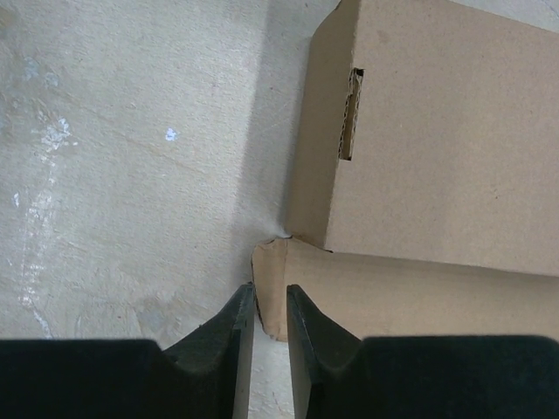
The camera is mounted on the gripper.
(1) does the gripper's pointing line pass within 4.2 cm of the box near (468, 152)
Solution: No
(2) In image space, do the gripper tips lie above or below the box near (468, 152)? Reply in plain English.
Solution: In the photo, the gripper tips are below the box near (468, 152).
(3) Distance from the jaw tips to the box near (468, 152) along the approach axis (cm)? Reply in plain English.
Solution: 3.0 cm from the fingertips.
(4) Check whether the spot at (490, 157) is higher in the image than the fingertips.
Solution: Yes.
